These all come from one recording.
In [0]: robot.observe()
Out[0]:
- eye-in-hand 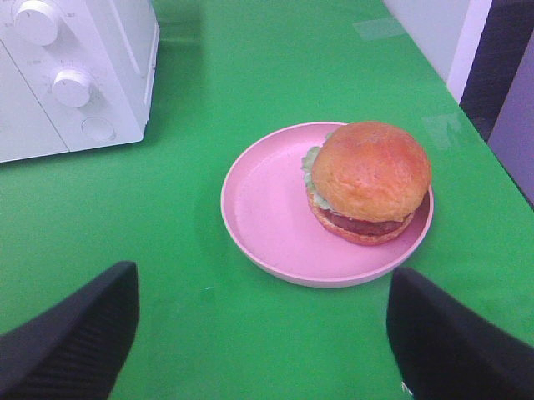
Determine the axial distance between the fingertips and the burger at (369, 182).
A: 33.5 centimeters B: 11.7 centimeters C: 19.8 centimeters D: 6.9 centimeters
C
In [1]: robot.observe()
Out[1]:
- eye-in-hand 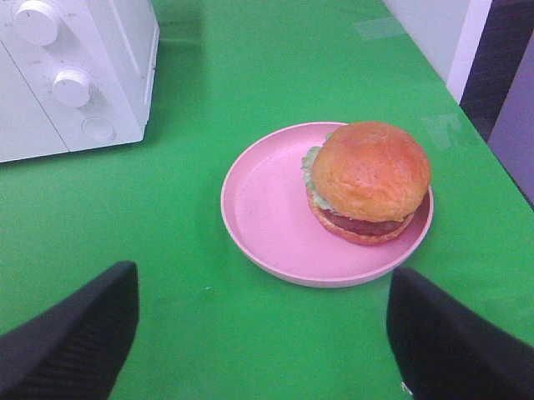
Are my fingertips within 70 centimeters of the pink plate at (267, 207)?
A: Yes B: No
A
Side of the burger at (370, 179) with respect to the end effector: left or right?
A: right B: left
A
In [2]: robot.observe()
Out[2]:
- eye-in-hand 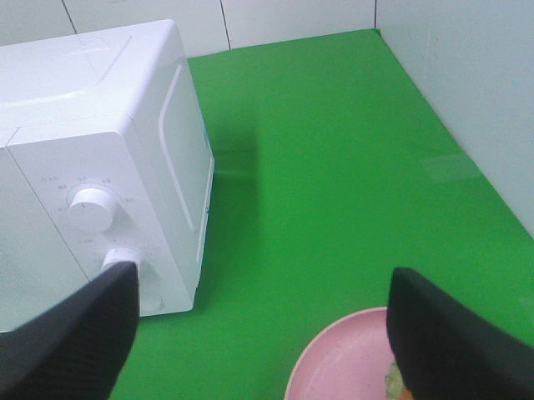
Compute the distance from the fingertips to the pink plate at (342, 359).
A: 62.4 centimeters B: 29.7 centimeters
B
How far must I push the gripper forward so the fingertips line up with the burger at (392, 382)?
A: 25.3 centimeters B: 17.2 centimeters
B
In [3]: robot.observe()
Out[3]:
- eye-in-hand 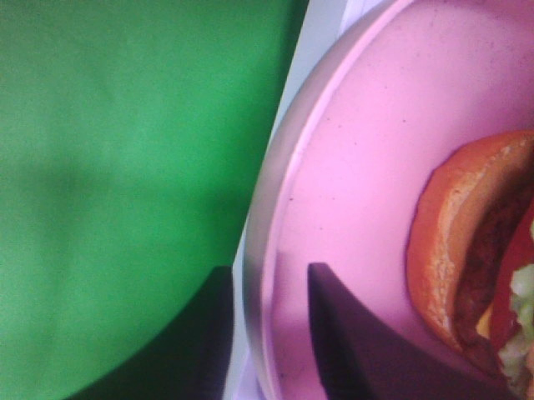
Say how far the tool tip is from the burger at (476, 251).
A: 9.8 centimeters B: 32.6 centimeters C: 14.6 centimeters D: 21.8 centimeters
A
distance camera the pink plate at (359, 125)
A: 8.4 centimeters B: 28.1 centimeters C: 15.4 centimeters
C
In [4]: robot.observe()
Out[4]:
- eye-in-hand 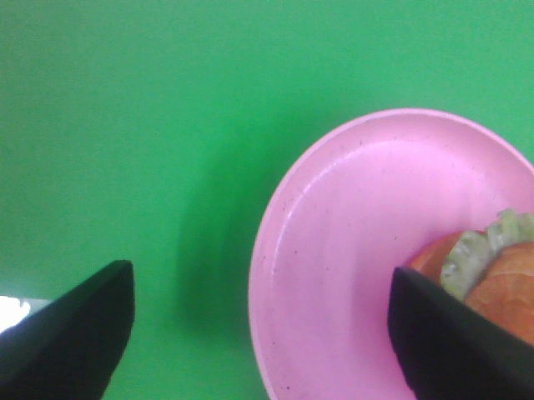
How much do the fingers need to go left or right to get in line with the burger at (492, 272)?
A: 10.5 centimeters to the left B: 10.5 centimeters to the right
B
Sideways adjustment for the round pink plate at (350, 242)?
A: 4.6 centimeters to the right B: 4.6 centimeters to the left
A
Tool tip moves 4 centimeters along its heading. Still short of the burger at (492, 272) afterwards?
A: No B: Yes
B
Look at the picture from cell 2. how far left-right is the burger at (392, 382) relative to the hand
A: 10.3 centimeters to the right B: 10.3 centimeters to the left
A
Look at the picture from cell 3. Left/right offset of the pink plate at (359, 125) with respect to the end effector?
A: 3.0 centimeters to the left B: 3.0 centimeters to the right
B
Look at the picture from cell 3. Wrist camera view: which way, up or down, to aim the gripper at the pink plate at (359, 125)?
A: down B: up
B
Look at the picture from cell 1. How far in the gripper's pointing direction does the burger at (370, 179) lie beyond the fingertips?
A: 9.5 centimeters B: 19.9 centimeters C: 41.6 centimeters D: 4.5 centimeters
B
